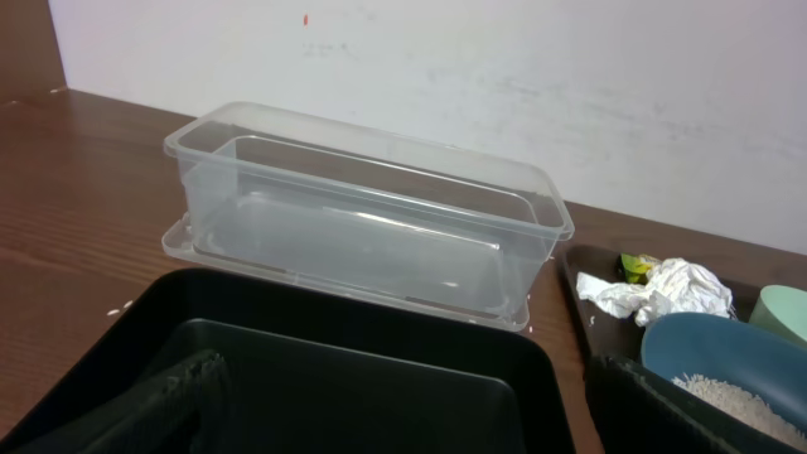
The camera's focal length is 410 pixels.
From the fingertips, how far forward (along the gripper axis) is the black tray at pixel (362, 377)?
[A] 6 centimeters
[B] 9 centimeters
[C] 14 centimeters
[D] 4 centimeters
C
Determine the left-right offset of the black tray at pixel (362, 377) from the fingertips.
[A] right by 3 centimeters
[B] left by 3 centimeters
B
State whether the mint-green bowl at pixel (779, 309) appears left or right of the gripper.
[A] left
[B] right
B
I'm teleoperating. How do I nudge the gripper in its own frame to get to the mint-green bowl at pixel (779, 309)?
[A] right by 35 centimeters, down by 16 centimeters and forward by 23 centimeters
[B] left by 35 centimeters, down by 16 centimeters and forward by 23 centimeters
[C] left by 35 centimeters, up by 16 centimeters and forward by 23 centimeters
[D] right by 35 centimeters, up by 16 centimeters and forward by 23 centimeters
A
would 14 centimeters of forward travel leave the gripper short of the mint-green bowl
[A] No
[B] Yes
B
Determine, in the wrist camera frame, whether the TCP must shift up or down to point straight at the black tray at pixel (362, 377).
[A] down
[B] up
A
